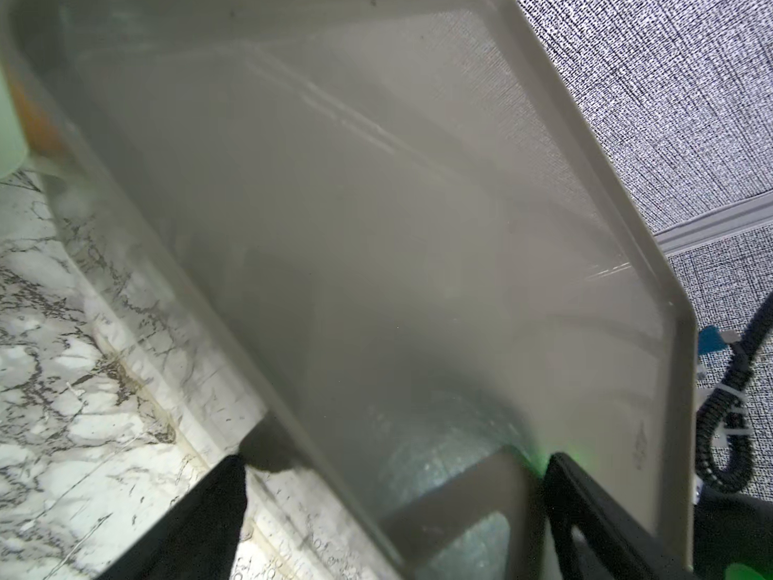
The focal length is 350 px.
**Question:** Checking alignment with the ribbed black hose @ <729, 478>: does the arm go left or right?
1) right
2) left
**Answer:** 1

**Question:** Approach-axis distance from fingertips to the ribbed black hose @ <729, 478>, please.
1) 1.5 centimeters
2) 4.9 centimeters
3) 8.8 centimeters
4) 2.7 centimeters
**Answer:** 2

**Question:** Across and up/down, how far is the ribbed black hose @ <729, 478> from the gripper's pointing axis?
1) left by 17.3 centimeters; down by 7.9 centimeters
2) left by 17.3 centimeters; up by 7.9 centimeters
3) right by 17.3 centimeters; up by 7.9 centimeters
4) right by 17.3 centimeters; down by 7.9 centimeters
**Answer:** 4

